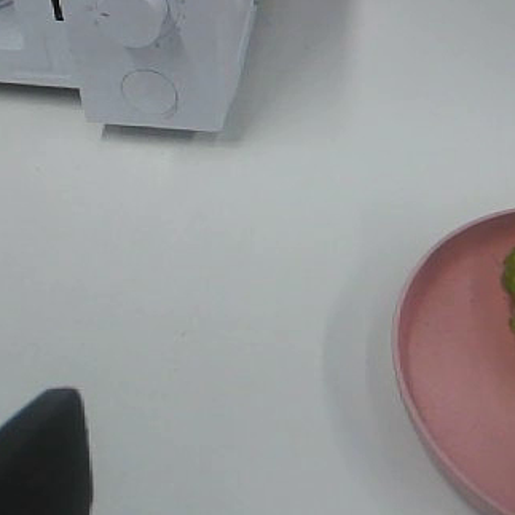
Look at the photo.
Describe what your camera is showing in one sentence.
A white surface with a pink dish holding something green at the right edge, a pale grey or white plastic object at the top left, and a dark gripper finger at the bottom left.
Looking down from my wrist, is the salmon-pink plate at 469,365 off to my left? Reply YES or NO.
NO
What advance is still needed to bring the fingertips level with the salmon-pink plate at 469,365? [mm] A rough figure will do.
268 mm
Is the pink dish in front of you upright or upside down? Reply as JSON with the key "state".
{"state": "upright"}
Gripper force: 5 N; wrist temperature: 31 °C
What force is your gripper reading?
My gripper force reading is 5 N.
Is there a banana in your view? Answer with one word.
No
